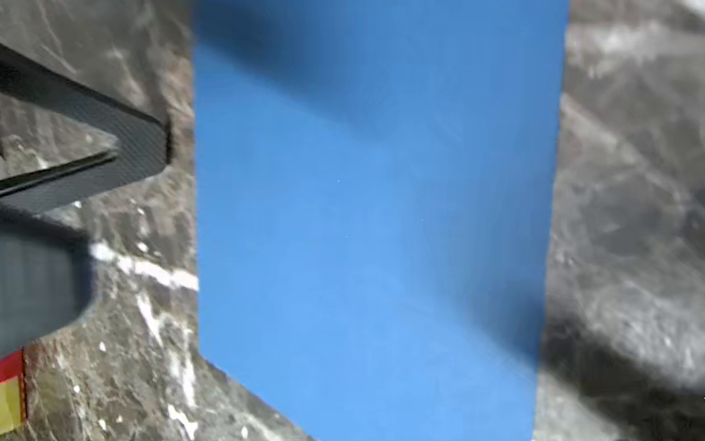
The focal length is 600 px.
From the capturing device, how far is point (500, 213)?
4.36 inches

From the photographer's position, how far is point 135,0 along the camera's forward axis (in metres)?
0.20

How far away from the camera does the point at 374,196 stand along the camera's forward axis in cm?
13.6

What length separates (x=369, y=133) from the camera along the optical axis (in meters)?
0.13

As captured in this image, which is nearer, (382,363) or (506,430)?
(506,430)

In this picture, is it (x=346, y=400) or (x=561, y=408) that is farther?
(x=346, y=400)

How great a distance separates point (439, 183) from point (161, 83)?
0.11 m

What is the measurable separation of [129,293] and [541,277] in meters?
0.18

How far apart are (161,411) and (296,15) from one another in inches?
5.96

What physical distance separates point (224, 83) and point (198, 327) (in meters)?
0.08

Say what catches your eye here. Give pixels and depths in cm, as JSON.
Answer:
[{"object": "blue paper", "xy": [374, 184], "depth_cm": 13.4}]

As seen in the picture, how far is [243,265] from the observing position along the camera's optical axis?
0.591ft

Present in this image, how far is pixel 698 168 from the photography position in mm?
82

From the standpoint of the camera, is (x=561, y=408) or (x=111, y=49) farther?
(x=111, y=49)

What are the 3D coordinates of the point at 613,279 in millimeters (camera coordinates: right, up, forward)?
(44, -9, 97)

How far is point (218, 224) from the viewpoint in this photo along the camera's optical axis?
0.19 meters

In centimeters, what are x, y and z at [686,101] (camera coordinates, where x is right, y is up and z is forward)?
(5.0, 1.6, 8.1)

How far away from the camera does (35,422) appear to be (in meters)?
0.36
